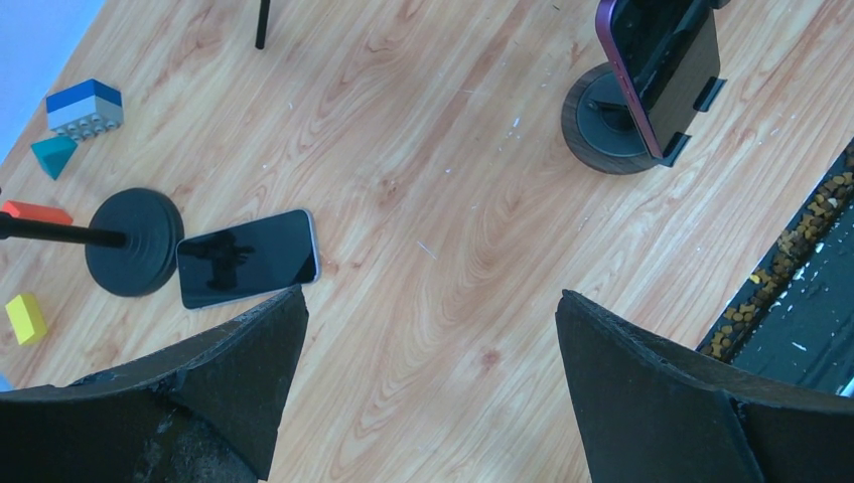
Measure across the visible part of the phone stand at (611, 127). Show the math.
True size ≈ 9.0 cm
Opposite edges: (570, 90), (653, 166)
Size in pixels = √((653 - 570)² + (166 - 90)²) = 113 px
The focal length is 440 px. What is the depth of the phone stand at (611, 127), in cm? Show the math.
Depth = focal length × true size / size in pixels = 440 × 9.0 / 113 = 35.0 cm
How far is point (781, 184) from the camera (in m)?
0.315
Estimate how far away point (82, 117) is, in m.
0.450
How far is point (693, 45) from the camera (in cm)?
23.9
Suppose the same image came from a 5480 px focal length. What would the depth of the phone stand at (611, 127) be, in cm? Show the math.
Depth = focal length × true size / size in pixels = 5480 × 9.0 / 113 = 436.5 cm
